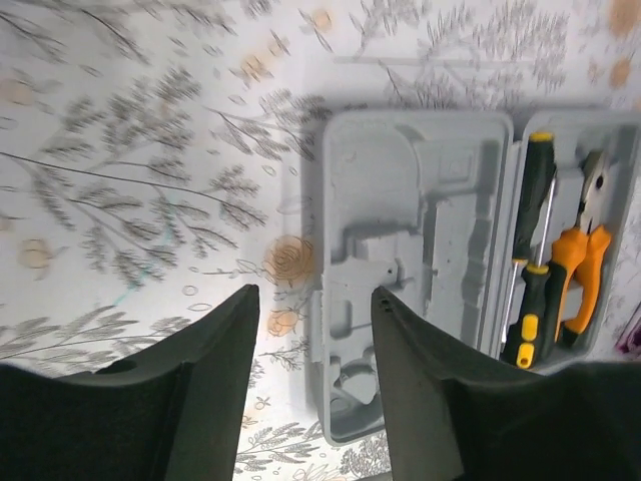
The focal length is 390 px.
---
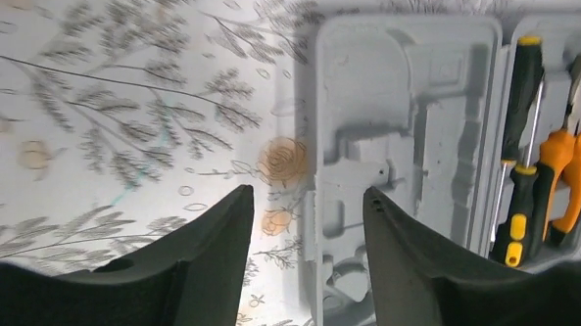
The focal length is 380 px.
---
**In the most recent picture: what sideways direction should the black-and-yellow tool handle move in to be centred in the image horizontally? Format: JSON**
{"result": "left"}

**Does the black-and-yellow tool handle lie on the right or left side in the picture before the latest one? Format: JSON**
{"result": "right"}

